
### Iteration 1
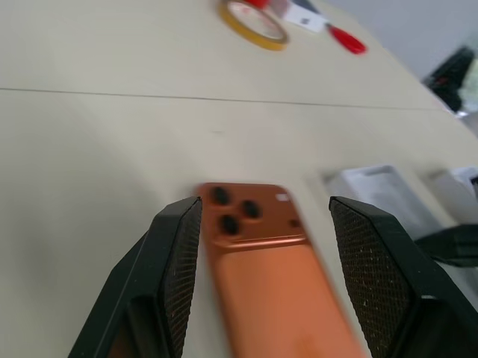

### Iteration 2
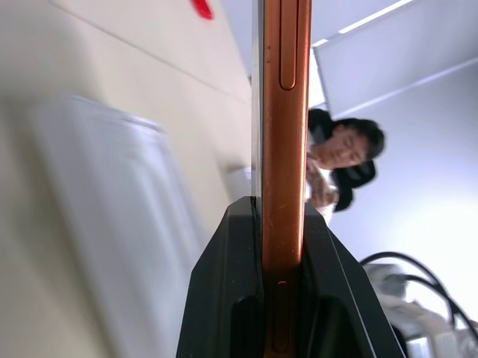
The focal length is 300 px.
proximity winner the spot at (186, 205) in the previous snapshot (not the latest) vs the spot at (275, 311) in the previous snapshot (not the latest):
the spot at (186, 205) in the previous snapshot (not the latest)

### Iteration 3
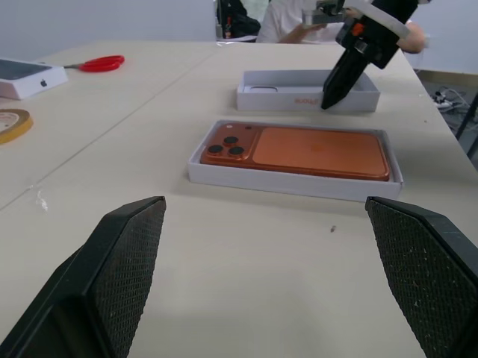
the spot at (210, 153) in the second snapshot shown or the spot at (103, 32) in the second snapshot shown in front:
the spot at (103, 32) in the second snapshot shown

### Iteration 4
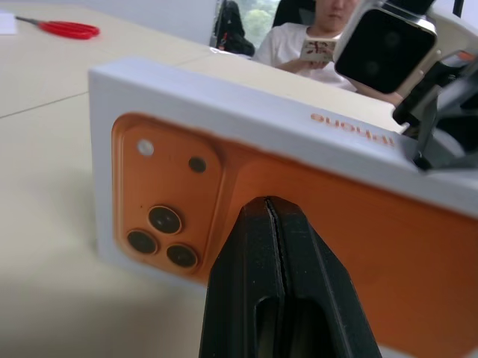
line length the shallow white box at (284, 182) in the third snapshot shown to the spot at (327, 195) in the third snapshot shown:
3.6 centimetres

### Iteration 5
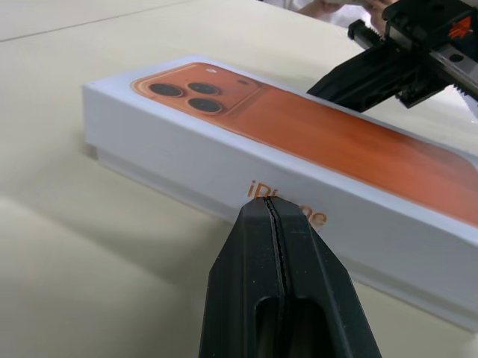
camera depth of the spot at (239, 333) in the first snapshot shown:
13.3 centimetres
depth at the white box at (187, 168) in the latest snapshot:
11.0 centimetres
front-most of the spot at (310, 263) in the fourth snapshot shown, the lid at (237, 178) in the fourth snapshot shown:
the spot at (310, 263) in the fourth snapshot shown
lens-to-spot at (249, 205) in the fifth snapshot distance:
8.8 centimetres
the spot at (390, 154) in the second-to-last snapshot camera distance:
9.3 centimetres
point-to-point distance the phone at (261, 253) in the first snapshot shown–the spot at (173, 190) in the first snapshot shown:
6.4 centimetres
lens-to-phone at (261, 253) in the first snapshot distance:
16.8 centimetres
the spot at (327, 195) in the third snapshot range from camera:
23.7 centimetres
